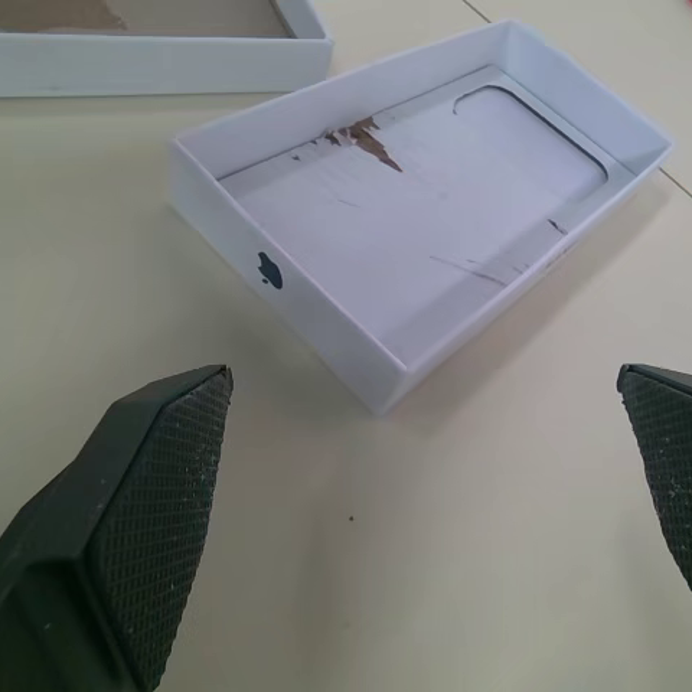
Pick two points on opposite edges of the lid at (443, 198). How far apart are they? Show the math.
Actual size ≈ 10.0 cm
Opposite edges: (334, 78), (523, 286)
Size in pixels = √((523 − 334)² + (286 − 78)²) = 281 px
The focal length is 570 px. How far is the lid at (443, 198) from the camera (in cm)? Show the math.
Distance from the camera = focal length × actual size / size in pixels = 570 × 10.0 / 281 = 20.3 cm
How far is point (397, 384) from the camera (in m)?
0.147
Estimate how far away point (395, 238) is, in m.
0.201
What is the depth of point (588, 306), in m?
0.216
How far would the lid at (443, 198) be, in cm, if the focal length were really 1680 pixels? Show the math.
Distance from the camera = focal length × actual size / size in pixels = 1680 × 10.0 / 281 = 59.8 cm
